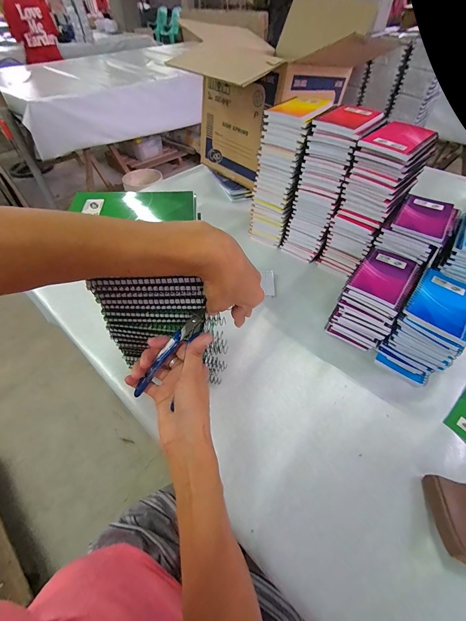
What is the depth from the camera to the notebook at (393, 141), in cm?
45.1
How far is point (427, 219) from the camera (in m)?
0.486
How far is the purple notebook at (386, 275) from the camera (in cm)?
47.5
